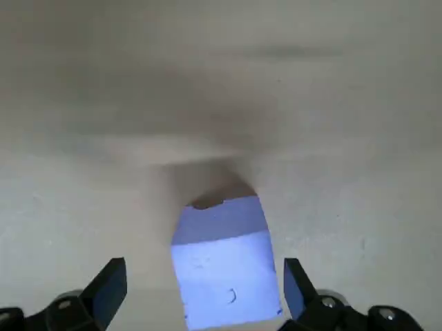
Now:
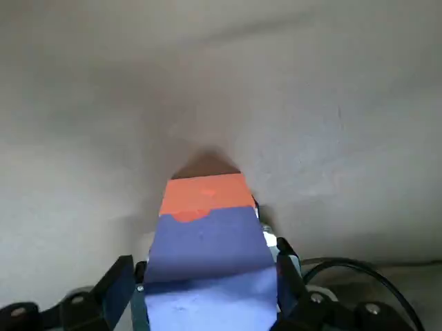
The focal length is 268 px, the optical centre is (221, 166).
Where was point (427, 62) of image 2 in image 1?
out of view
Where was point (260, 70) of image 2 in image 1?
[295, 195]
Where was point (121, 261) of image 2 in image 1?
on the gripper
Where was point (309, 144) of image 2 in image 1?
[328, 268]
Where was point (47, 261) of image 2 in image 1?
out of view
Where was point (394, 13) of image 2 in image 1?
[429, 169]
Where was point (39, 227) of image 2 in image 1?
[43, 297]
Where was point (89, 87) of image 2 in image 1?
[129, 181]
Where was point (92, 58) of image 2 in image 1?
[138, 156]
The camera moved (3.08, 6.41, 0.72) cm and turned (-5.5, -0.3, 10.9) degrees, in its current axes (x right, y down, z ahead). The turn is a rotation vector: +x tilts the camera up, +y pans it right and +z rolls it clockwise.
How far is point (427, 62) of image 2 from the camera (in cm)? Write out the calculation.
Same point in image 1: out of view, so can't triangulate
Estimated depth ~ 20.6 cm
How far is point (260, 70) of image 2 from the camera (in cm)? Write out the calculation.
Same point in image 1: (295, 195)
Lens distortion: small
Without the rotation = (295, 195) rotated by (5.5, 0.3, -10.9) degrees = (298, 155)
Disparity in y = 155 - 70 = 85 px
Pixels from centre = 155 - 166 = -11 px
Depth = (focal length * move down - pixels from centre * move ahead) / disparity = (268 * 6.41 - (-11) * 0.72) / 85 = (1717.88 - (-7.92)) / 85 = 1725.8 / 85 = 20.3 cm
